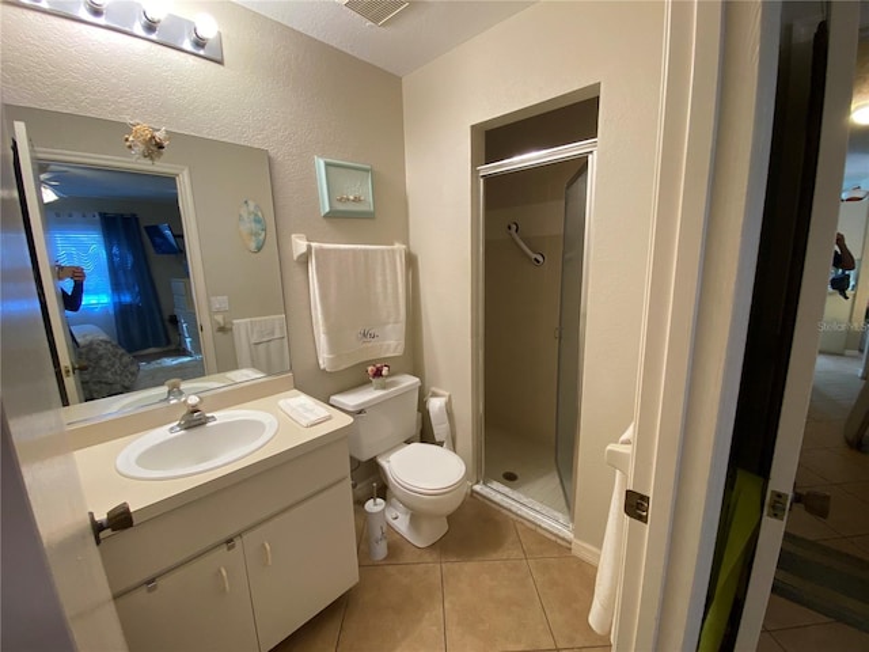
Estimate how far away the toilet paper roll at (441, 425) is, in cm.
201.2
